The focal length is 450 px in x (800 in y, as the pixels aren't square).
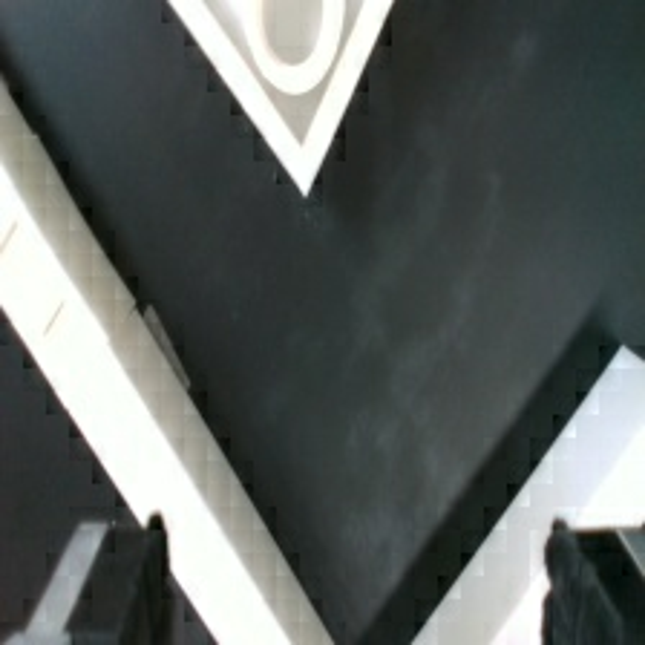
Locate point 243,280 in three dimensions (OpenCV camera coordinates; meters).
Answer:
(-0.034, -0.008, 0.184)

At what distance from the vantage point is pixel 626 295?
0.663ft

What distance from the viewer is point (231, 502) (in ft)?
0.593

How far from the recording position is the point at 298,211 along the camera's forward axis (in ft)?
0.597

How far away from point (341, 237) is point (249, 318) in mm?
42

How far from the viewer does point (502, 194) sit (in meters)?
0.190

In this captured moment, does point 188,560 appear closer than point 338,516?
Yes

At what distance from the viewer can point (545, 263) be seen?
0.644 feet

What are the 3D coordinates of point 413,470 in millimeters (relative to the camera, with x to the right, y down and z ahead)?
(39, 39, 204)

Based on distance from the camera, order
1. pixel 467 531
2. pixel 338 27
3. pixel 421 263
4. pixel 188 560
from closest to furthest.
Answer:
1. pixel 338 27
2. pixel 188 560
3. pixel 421 263
4. pixel 467 531

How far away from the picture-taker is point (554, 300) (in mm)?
199

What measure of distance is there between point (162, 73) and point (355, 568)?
0.143m

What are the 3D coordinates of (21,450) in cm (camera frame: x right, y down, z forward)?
(-12.4, 3.0, 18.5)

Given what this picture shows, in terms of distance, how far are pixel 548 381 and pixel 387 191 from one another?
89 millimetres

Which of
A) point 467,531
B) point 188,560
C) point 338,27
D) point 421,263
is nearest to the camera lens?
point 338,27

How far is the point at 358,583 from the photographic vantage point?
20.9cm

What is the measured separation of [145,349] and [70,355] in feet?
0.086

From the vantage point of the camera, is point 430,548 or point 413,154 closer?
point 413,154

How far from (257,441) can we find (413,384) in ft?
0.225

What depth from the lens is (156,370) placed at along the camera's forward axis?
17.5cm

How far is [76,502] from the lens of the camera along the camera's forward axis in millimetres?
190

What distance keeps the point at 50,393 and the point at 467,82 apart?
18.1cm

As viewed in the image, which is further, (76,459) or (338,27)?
(76,459)
